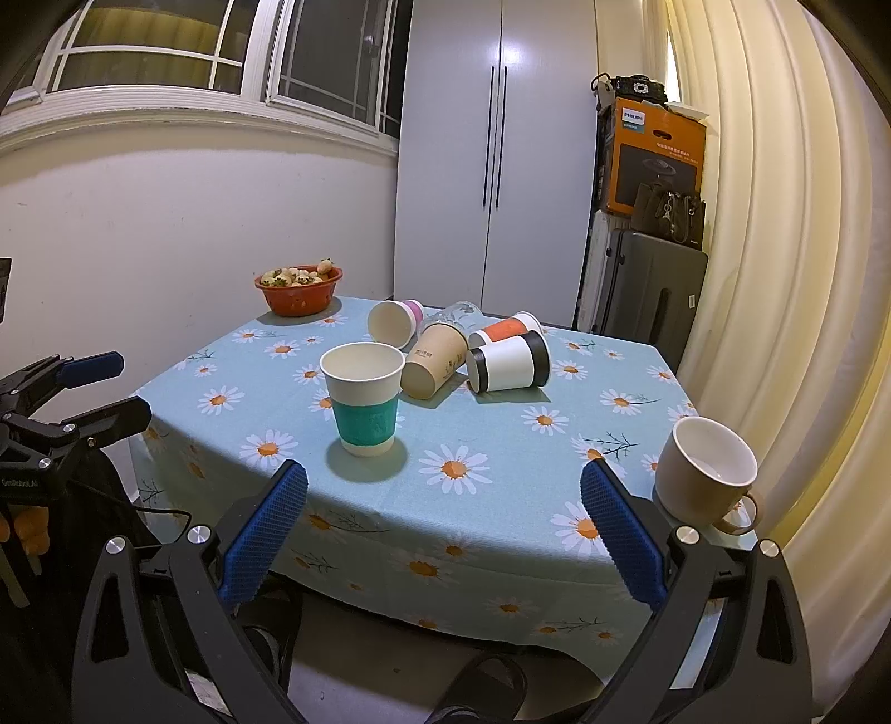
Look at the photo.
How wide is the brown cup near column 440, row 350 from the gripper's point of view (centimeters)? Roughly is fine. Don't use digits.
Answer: six centimetres
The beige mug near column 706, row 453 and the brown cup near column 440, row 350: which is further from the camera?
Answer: the brown cup
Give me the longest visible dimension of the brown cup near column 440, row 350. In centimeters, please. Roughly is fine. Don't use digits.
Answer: ten centimetres
